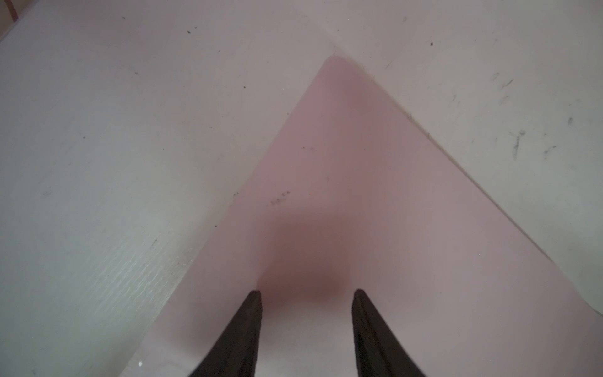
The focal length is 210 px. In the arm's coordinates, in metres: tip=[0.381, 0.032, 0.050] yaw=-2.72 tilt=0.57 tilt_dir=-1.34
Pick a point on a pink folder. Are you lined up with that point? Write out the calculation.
Pink folder: at (356, 208)
Where the gripper would land: (293, 277)
Offset right in the picture ≈ 0.042 m
Offset up in the picture ≈ 0.040 m
Picture right, in the arm's axes = (cos(yaw), sin(yaw)) = (cos(-2.72), sin(-2.72)) = (-0.912, -0.409)
Picture up, in the arm's axes = (-sin(yaw), cos(yaw)) = (0.409, -0.912)
Move = offset right × picture right + offset up × picture up = 0.042 × (-0.912, -0.409) + 0.040 × (0.409, -0.912) = (-0.022, -0.054) m
Goal = tip + move = (0.381, 0.032) + (-0.022, -0.054) = (0.359, -0.022) m
Distance to move = √((-0.022)² + (-0.054)²) = 0.058 m
Lined up (within 0.02 m)? 0.058 ≥ 0.02, so no
